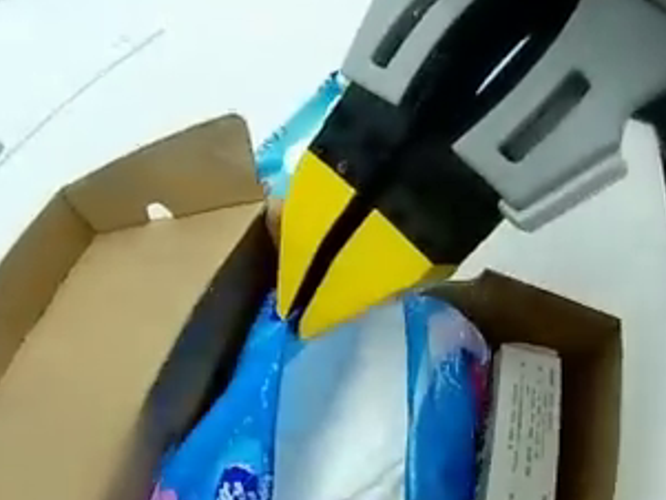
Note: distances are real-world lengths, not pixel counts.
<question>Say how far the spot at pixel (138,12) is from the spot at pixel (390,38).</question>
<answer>574 millimeters.</answer>
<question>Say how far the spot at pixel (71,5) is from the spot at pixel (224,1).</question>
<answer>282 millimeters.</answer>
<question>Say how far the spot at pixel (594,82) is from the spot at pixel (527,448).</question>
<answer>130 millimeters.</answer>
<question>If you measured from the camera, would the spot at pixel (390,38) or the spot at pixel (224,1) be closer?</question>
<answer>The spot at pixel (390,38).</answer>
